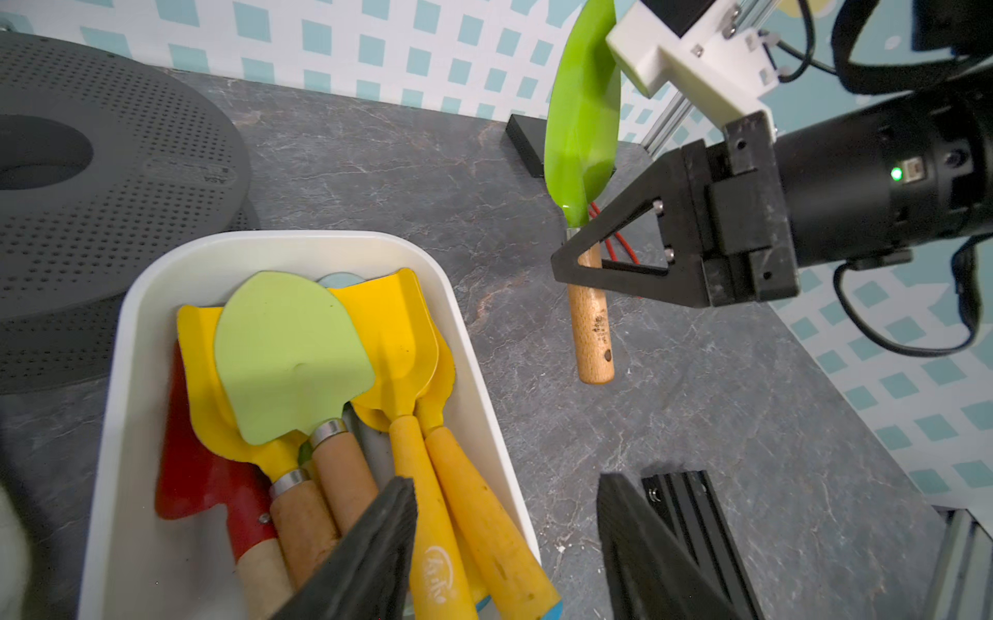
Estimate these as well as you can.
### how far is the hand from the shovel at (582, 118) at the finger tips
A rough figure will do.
180mm.

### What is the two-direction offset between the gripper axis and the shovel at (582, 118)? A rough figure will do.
45mm right, 86mm up.

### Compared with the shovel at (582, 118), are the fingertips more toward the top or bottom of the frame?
Bottom.

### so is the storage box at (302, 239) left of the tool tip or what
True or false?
True.

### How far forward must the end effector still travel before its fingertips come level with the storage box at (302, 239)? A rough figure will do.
143mm.

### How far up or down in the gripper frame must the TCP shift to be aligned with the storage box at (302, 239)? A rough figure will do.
23mm up.

